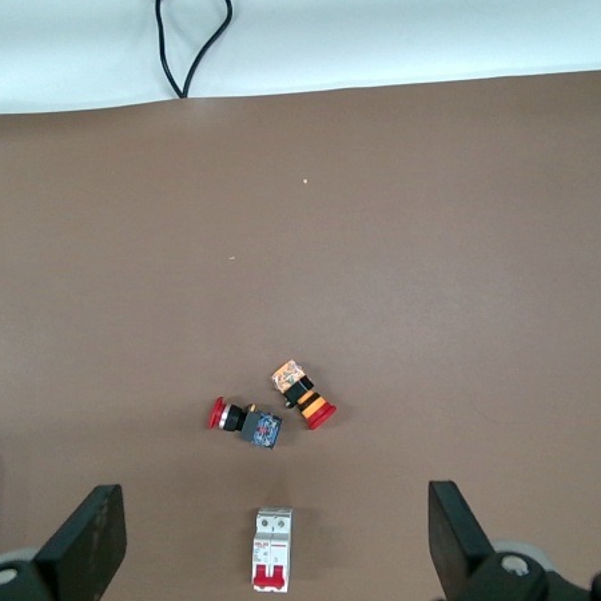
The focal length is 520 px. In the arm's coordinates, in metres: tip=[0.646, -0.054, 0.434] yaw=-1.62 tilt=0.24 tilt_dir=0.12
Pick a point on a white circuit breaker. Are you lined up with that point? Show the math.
White circuit breaker: at (270, 568)
Going straight down, the gripper lands at: (312, 402)
Error right in the picture: about -0.044 m
Error up in the picture: about -0.161 m
Picture right, in the arm's axes = (cos(yaw), sin(yaw)) = (cos(-1.62), sin(-1.62)) = (-0.049, -0.999)
Picture up, in the arm's axes = (-sin(yaw), cos(yaw)) = (0.999, -0.049)
Move = error right * picture right + error up * picture up = -0.044 * (-0.049, -0.999) + (-0.161) * (0.999, -0.049) = (-0.159, 0.052) m
Goal = tip + move = (0.646, -0.054) + (-0.159, 0.052) = (0.487, -0.002) m
Distance to move = sqrt((-0.159)^2 + 0.052^2) = 0.167 m
Lined up (within 0.02 m)? 0.167 >= 0.02, so no
